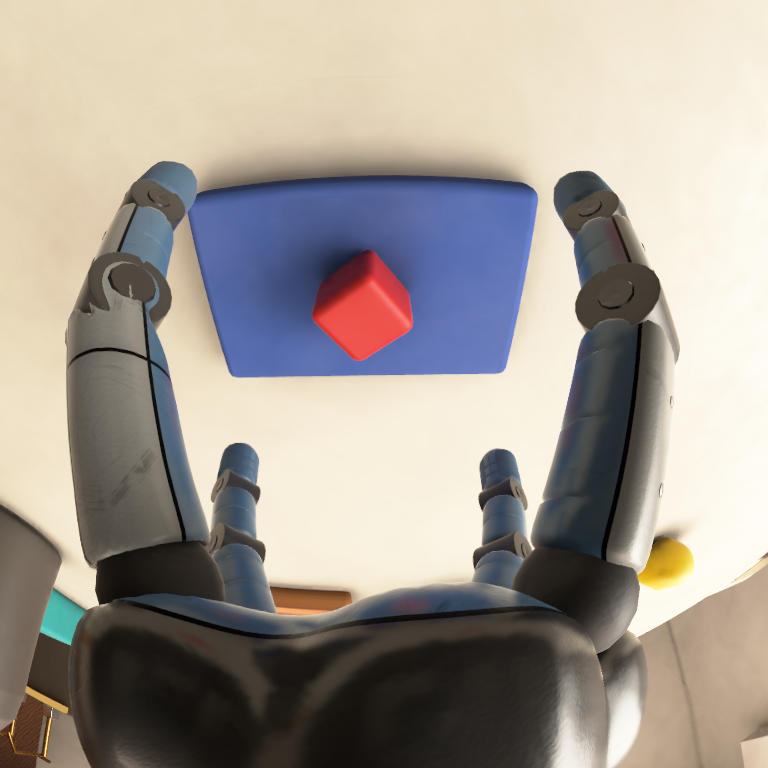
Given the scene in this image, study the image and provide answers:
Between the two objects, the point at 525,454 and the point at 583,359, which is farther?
the point at 525,454

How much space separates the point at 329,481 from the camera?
293 mm

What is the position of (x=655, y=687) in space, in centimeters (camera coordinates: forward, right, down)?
(215.7, 243.5, 272.2)

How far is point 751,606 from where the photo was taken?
1708 mm

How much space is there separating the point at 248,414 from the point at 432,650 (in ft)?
0.78

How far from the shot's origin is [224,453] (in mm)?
168

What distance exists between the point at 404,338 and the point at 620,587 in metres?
0.16

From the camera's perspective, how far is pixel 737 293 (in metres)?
0.18

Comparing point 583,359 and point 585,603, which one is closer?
point 585,603

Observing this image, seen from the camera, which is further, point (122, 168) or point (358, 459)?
point (358, 459)

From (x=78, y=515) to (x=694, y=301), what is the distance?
11.30 inches

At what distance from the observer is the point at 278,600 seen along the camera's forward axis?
439mm

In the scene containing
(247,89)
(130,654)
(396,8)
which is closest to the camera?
(130,654)

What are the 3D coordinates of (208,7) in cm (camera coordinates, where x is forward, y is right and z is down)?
(9.5, -7.1, -15.3)

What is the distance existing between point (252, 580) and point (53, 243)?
208mm

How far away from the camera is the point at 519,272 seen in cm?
16.3

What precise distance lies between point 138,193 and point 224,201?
7.5 cm

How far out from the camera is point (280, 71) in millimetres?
119

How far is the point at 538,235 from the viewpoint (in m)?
0.17

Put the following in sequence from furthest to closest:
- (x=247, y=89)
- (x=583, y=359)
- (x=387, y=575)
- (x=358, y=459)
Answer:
(x=387, y=575), (x=358, y=459), (x=247, y=89), (x=583, y=359)

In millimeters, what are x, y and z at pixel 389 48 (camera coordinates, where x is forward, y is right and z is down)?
(115, 2, -132)

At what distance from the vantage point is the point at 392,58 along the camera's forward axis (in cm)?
11.8

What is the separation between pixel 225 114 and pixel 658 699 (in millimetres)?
4307
